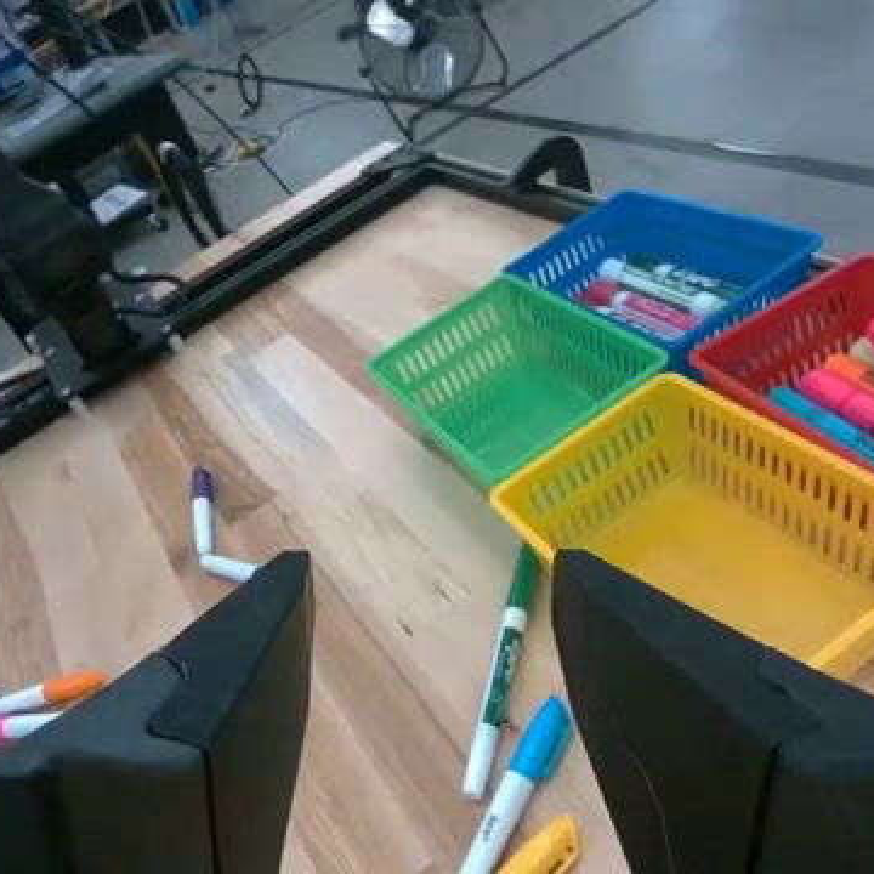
<question>would 20 inches of forward travel leave the gripper short of the blue marker at (804, 411)</question>
<answer>No</answer>
<question>Would the green marker at (518, 603) remain out ahead of the end effector after it moves 4.5 inches forward?</question>
<answer>Yes</answer>
<question>Which direction, left or right, aligns the end effector with the green marker at (518, 603)?</question>
<answer>Pretty sure it's right.</answer>
<question>Could you tell me how far to the left or right the blue marker at (804, 411) is from the fingers, in inches?</question>
<answer>Roughly 8.2 inches right for the blue marker at (804, 411).</answer>
<question>For alignment with the green marker at (518, 603), how much vertical motion in the tool frame does the gripper need, in inches?</question>
<answer>Should be 5.9 inches down.</answer>
